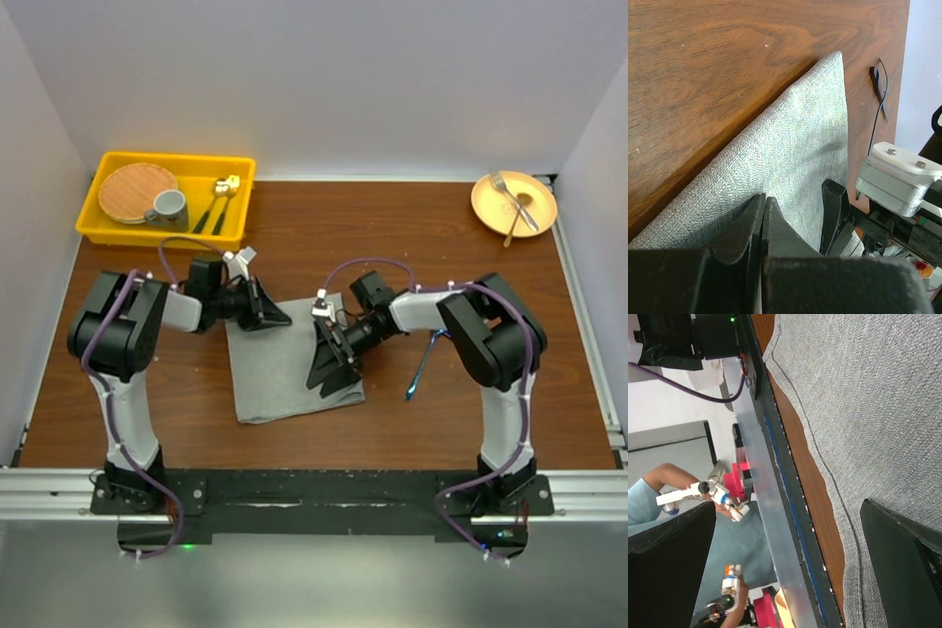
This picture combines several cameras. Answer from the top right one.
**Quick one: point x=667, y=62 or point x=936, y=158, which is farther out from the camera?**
point x=936, y=158

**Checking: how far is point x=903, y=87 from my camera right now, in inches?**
roughly 26.8 inches

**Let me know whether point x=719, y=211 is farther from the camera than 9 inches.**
no

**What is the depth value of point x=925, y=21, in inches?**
roughly 23.3 inches

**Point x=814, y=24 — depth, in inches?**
roughly 7.2 inches

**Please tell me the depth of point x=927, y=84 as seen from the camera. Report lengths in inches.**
roughly 25.7 inches

